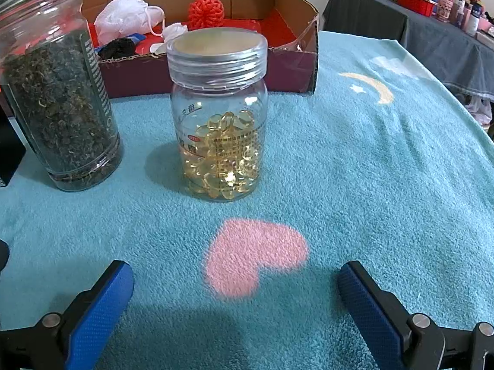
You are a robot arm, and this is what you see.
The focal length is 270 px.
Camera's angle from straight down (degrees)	42
